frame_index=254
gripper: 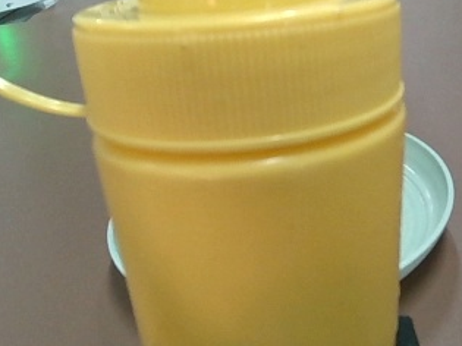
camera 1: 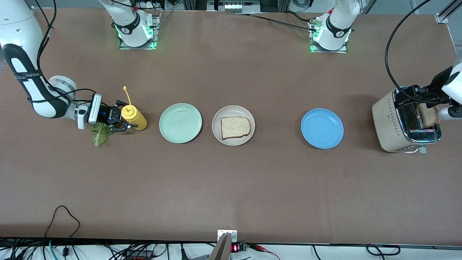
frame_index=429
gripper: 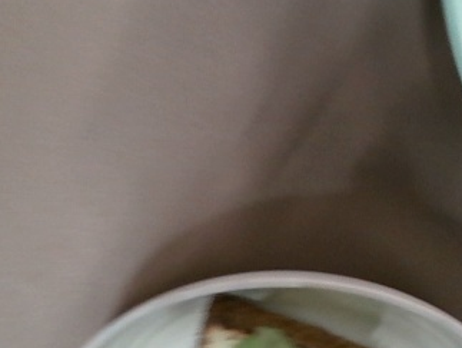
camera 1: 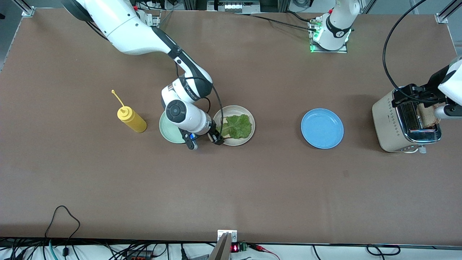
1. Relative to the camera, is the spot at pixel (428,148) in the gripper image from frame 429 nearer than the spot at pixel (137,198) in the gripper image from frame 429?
yes
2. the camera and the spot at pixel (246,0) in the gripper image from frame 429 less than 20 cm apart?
yes
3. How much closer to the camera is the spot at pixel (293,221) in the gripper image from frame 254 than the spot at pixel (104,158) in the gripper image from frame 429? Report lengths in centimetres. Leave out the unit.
11.5
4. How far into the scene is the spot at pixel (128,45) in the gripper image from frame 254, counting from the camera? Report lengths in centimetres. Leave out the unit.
7.8
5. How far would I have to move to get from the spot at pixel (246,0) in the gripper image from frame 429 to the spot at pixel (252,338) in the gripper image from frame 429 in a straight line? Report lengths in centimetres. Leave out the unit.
11.6
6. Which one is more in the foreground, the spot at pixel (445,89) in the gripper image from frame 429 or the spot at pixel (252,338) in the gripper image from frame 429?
spot at pixel (445,89) in the gripper image from frame 429
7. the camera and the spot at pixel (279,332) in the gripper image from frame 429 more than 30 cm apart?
no
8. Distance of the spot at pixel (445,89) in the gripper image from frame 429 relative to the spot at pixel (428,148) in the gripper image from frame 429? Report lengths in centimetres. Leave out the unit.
2.0
